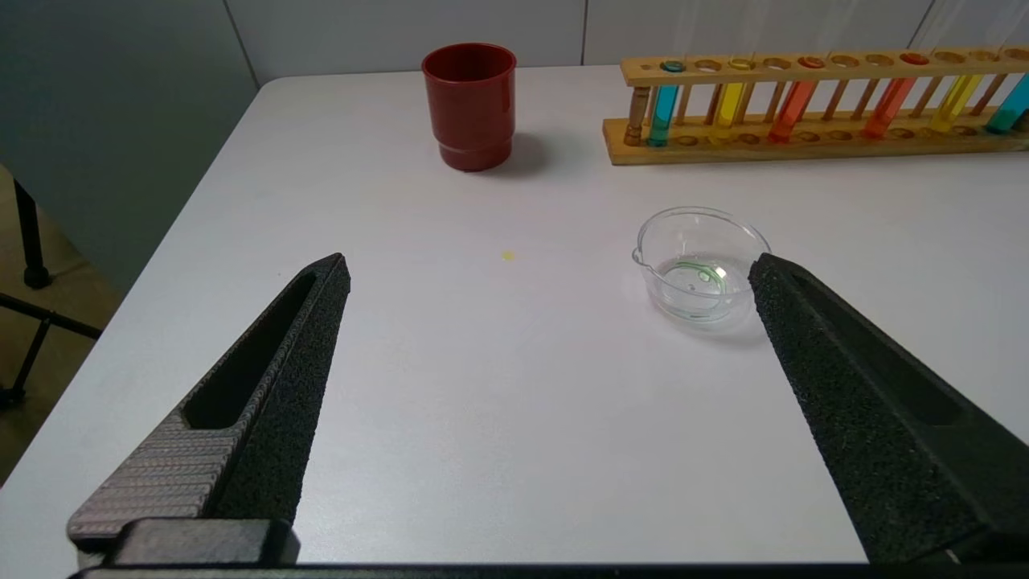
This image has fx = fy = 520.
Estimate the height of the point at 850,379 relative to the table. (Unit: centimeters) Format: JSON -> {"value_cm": 20.7}
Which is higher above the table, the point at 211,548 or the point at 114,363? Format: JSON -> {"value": "point at 211,548"}
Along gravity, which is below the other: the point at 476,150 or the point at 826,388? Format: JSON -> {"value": "point at 476,150"}
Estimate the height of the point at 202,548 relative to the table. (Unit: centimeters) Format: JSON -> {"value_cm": 22.0}
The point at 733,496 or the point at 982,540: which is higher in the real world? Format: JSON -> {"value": "point at 982,540"}
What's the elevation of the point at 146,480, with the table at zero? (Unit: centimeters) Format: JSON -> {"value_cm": 21.8}
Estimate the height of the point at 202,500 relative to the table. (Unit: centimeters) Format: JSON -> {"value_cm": 21.8}
